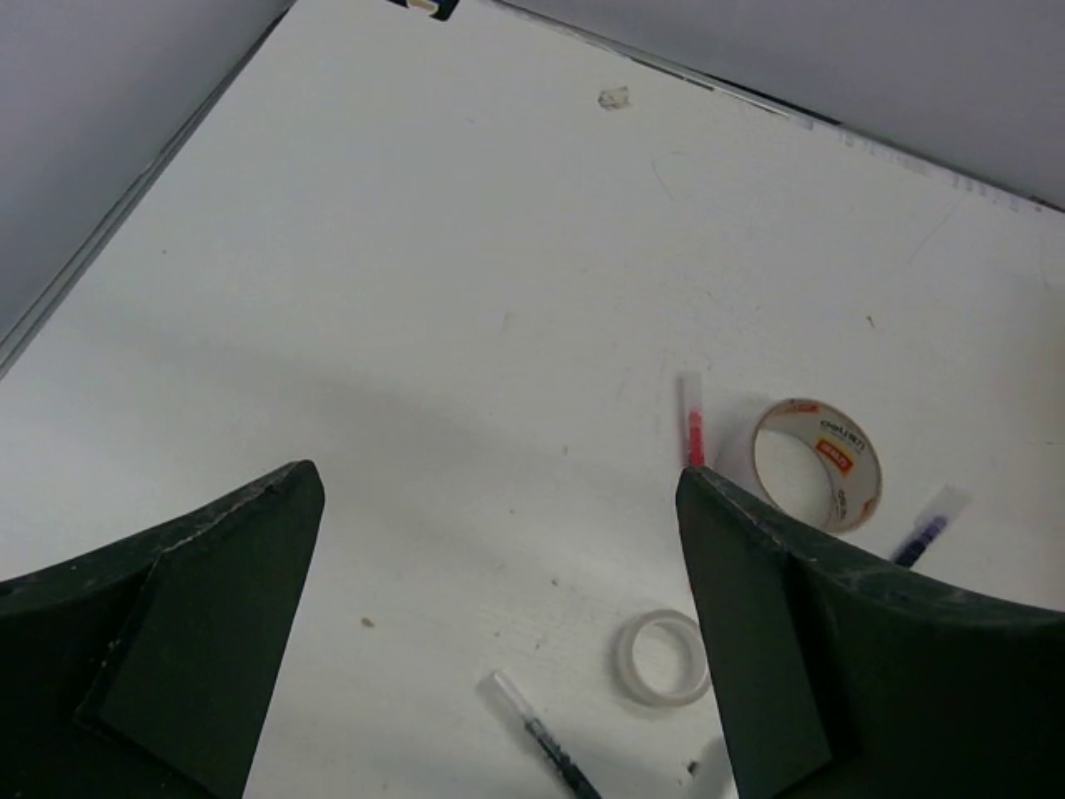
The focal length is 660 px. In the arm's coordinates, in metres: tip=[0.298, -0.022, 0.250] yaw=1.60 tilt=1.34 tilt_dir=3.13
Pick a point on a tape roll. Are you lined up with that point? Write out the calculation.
Tape roll: pixel (841, 445)
Spot straight below the gripper: (433, 618)
Error right in the picture ≈ 0.245 m
Error up in the picture ≈ 0.106 m
Picture right, in the arm's axes = (cos(yaw), sin(yaw)) = (cos(1.60), sin(1.60)) = (-0.029, 1.000)
Picture up, in the arm's axes = (-sin(yaw), cos(yaw)) = (-1.000, -0.029)
Move = error right * picture right + error up * picture up = 0.245 * (-0.029, 1.000) + 0.106 * (-1.000, -0.029) = (-0.113, 0.242) m
New position = tip + move = (0.298, -0.022) + (-0.113, 0.242) = (0.185, 0.220) m
Distance to move = sqrt((-0.113)^2 + 0.242^2) = 0.267 m
Lined up (within 0.02 m)? 0.267 >= 0.02, so no
